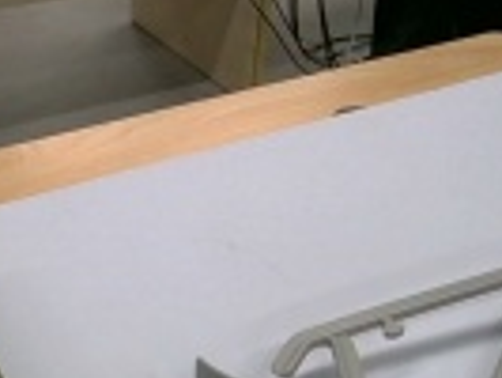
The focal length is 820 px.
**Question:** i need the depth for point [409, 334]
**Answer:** 41 centimeters

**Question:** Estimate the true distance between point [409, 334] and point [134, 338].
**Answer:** 13 centimeters

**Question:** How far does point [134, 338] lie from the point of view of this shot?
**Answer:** 39 centimeters

